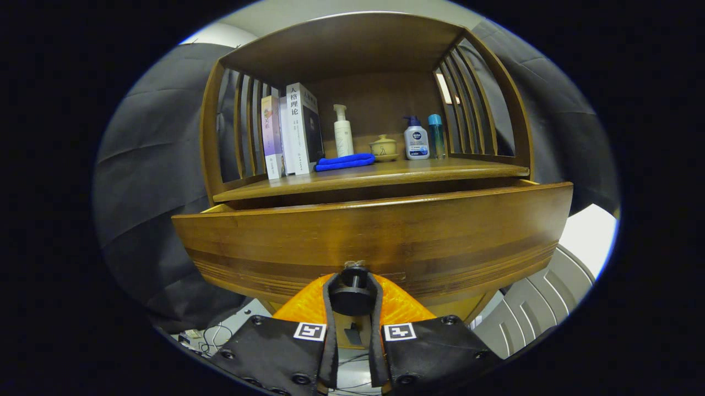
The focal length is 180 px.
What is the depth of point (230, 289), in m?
0.183
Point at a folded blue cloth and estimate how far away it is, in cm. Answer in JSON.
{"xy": [345, 161], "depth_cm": 40.1}
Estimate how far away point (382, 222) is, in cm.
13.5
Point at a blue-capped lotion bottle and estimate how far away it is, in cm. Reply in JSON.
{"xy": [416, 138], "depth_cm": 42.9}
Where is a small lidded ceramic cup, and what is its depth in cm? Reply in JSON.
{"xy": [384, 147], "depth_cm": 44.7}
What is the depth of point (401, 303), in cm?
9.3
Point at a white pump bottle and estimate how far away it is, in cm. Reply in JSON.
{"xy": [343, 132], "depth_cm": 43.4}
